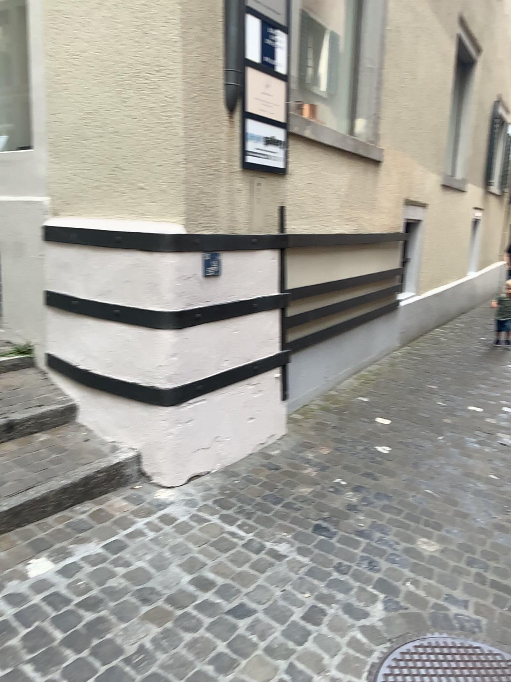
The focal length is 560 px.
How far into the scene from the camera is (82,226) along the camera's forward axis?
9.44 feet

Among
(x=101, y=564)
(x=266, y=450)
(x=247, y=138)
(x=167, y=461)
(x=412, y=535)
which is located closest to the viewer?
(x=101, y=564)

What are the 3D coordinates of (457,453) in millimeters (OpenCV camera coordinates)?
(1291, 757, 3584)

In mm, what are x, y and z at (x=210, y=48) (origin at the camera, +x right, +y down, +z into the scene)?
(-204, -1316, 2605)

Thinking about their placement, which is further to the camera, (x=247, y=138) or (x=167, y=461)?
(x=247, y=138)

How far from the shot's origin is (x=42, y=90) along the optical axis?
307 cm

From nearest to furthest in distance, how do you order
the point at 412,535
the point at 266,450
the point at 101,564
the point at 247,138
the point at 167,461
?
the point at 101,564 → the point at 412,535 → the point at 167,461 → the point at 247,138 → the point at 266,450

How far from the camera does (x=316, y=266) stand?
4.22 meters

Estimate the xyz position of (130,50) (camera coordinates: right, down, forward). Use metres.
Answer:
(-0.58, -1.31, 2.62)

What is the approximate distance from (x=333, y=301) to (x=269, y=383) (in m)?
1.45

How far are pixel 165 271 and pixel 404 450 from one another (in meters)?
1.93

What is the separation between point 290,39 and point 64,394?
234 centimetres

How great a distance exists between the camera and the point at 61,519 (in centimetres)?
233

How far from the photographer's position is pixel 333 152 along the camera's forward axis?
4.22 m

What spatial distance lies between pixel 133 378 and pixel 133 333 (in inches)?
8.7

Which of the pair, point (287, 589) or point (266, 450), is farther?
point (266, 450)

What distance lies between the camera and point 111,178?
2830mm

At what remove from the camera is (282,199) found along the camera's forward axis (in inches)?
135

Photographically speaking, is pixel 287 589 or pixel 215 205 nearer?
pixel 287 589

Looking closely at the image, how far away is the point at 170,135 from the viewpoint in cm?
256

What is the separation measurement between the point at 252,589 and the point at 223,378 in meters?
1.14

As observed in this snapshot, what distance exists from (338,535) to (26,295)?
7.40 ft

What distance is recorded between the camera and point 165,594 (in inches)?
78.2
